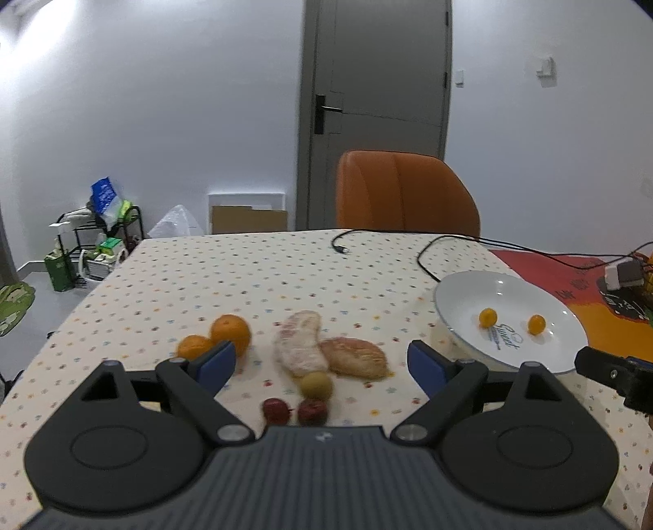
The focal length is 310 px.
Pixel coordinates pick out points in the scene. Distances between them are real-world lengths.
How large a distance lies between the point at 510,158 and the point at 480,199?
1.013 feet

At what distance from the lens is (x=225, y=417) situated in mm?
65

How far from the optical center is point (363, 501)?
41mm

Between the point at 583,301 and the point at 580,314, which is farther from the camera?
the point at 583,301

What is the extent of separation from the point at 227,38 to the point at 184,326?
66.91 inches

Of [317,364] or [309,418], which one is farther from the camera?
[317,364]

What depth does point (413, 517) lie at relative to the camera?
3.6 cm

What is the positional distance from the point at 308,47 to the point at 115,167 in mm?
1357

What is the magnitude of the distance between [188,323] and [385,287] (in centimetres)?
25.8

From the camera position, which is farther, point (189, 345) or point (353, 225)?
point (353, 225)

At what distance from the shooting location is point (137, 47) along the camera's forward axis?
3.846 ft

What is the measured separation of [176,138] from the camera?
1.48 meters

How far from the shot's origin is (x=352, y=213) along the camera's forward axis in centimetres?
63.5

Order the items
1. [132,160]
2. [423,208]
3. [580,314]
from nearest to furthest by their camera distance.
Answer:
[580,314]
[423,208]
[132,160]

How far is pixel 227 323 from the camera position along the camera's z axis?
270mm

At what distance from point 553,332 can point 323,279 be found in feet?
1.06

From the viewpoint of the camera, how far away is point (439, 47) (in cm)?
134.9

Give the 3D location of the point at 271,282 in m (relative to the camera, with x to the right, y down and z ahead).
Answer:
(-0.071, 0.013, 0.409)

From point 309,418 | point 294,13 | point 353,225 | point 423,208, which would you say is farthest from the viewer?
point 294,13

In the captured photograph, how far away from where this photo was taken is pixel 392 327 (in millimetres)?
331

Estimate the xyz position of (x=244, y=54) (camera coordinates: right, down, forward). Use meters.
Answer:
(-0.437, -1.199, 1.313)

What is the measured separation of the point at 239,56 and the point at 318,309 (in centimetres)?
162.6

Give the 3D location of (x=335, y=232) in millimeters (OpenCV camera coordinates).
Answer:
(23, -79, 583)
